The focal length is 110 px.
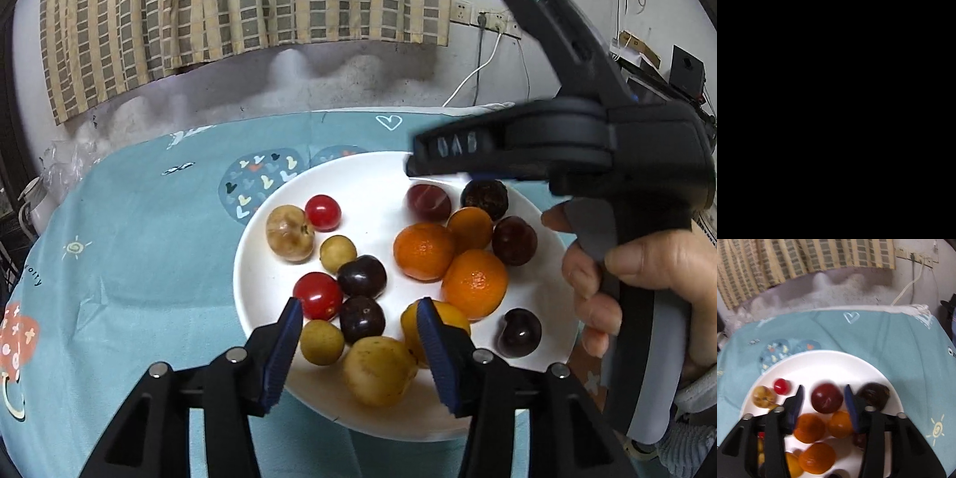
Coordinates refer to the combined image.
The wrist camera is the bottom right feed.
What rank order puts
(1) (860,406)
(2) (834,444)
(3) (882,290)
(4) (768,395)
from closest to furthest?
(1) (860,406) → (2) (834,444) → (4) (768,395) → (3) (882,290)

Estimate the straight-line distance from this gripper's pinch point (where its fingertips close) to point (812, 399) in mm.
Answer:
23

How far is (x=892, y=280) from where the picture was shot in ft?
1.89

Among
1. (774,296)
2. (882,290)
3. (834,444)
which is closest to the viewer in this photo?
(834,444)

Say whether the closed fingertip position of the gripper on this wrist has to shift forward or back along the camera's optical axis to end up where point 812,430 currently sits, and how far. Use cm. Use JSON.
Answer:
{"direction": "back", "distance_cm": 1.9}

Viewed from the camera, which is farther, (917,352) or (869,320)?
(869,320)

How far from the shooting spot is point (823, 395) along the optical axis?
0.421 feet

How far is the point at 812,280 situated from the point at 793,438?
0.84 m

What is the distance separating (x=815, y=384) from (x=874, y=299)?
2.597ft

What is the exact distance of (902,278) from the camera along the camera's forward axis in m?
0.55

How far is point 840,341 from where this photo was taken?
0.25m

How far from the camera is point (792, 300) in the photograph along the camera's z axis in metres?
0.76

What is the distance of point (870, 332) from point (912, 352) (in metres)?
0.11

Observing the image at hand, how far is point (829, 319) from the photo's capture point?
30.5 cm

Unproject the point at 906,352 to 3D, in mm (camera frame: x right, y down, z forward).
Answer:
(141, -13, 195)

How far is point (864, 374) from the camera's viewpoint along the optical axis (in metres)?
0.16

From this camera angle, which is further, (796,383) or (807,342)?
(807,342)

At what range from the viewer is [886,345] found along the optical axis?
217mm

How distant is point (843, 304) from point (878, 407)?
811mm

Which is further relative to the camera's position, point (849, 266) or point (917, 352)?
point (849, 266)

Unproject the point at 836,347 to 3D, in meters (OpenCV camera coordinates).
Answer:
(-0.001, -0.023, 0.227)

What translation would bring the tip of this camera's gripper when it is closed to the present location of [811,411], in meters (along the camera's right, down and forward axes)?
(-0.026, 0.046, 0.029)

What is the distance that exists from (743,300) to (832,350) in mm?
1019

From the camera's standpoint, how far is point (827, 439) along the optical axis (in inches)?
5.10

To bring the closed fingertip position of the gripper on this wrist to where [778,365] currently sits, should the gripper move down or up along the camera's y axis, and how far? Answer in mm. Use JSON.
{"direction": "up", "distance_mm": 24}

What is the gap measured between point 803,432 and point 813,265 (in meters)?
0.82

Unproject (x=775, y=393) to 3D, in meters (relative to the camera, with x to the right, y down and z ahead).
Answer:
(-0.109, 0.063, 0.174)
